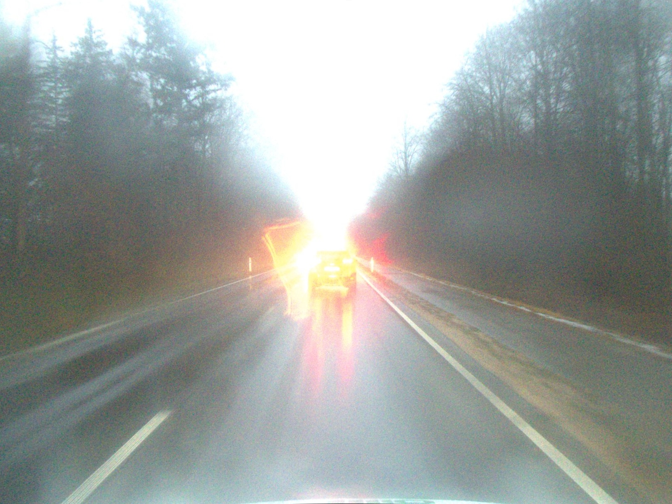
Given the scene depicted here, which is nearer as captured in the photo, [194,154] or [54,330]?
[54,330]

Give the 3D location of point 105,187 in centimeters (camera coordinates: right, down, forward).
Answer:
(-1202, -318, 3547)

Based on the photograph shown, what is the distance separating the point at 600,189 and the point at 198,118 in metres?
47.9

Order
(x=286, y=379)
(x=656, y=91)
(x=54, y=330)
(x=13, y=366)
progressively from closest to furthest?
1. (x=286, y=379)
2. (x=13, y=366)
3. (x=54, y=330)
4. (x=656, y=91)

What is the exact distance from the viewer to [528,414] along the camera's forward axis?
21.7 ft

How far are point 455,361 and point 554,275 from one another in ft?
69.5

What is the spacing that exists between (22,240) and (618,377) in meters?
29.8

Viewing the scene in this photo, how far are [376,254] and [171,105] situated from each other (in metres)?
28.8

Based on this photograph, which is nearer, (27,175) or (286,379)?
(286,379)

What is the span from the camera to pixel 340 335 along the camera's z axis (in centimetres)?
2326

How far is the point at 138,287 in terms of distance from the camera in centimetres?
3591

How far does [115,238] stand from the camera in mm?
34402

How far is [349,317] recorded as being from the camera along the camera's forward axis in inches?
921

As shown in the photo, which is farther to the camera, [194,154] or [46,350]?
[194,154]

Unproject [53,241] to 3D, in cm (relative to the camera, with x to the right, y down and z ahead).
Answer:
(-1346, -49, 3255)

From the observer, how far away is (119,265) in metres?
34.3

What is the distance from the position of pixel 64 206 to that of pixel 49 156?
92.3 inches

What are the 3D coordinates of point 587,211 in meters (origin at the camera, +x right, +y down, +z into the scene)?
(9.15, -1.40, 24.52)

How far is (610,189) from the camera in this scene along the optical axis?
23857 millimetres

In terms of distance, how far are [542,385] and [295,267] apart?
15.8m

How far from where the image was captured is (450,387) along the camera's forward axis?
7.67 metres

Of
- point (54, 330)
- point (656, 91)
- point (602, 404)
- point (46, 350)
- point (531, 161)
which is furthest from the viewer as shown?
point (531, 161)

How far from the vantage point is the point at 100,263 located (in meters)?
36.6
